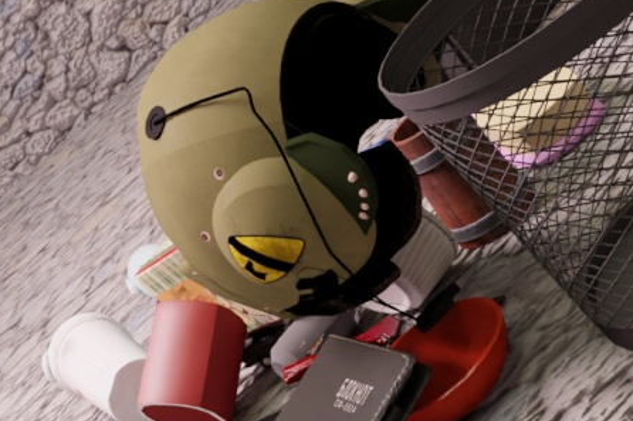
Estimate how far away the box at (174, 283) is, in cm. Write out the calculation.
Opposite edges: (133, 251), (250, 331)
Physical size ≈ 13.0 cm
Apparent size = √((250 − 133)² + (331 − 251)²) = 142 px
Focal length ≈ 1300 px
Distance from the camera = focal length × physical size ÷ apparent size = 1300 × 13.0 ÷ 142 = 119.0 cm
